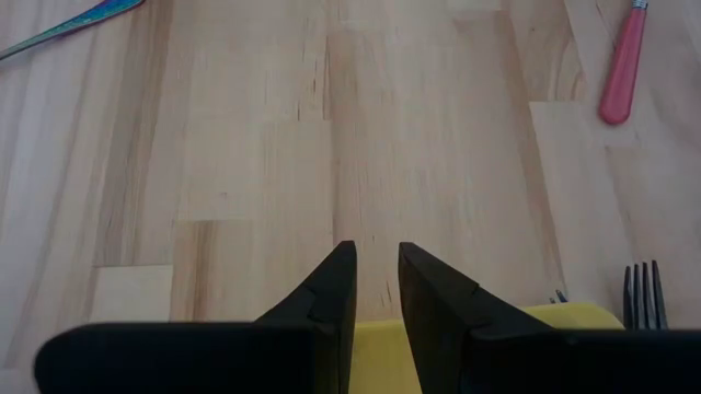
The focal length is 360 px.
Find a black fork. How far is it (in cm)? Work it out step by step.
Pixel: (643, 301)
Endpoints: (624, 297), (662, 294)
Span in the image = sqrt((662 - 624)^2 + (297 - 294)^2) = 38 px
Actual span: about 2.1 cm
Depth = focal length * actual span / span in the image = 360 * 2.1 / 38 = 19.9 cm
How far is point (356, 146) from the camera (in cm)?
23.1
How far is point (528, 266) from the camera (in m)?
0.215
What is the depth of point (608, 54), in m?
0.262
